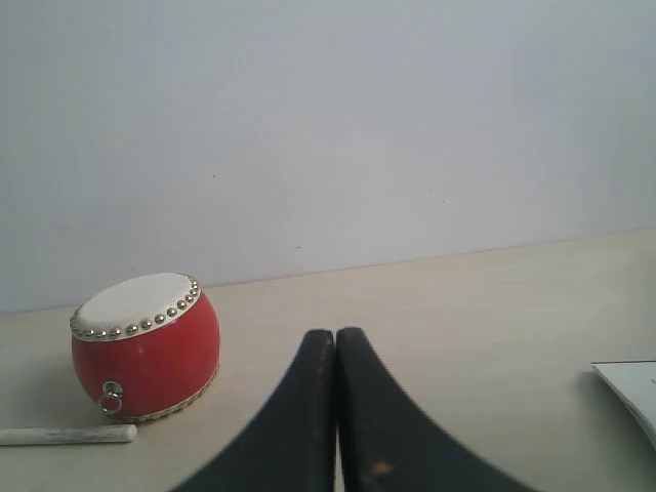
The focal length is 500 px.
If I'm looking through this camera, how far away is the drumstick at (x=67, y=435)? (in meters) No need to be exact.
About 0.47 meters from the camera.

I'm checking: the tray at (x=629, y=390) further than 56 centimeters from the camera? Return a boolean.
False

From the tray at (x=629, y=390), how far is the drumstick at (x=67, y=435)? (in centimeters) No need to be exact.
I get 50 centimeters.

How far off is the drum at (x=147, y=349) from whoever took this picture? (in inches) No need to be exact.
Roughly 18 inches from the viewpoint.

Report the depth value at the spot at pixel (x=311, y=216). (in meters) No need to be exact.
Close to 0.68 meters.

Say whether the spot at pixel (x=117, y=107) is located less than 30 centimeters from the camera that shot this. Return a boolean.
False

